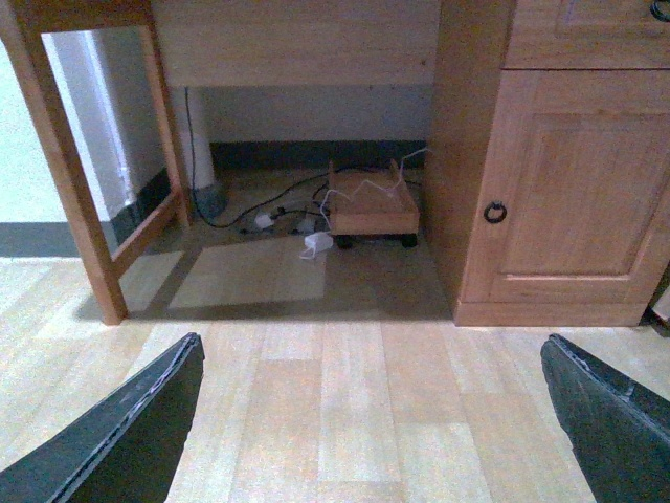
the cabinet door z-depth (cm) ... 76.1
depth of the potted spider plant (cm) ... Not in the image
